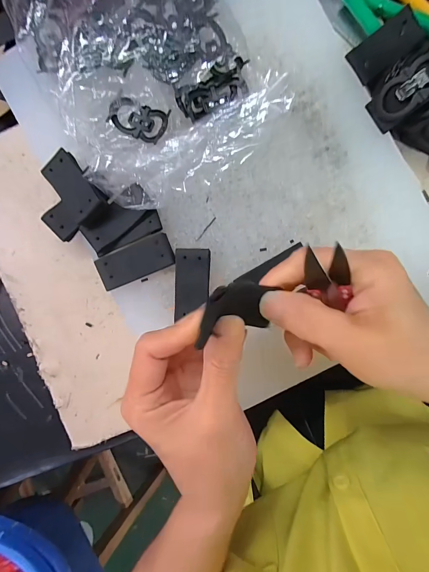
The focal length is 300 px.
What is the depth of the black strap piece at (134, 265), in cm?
24.4
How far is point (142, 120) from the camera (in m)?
0.234
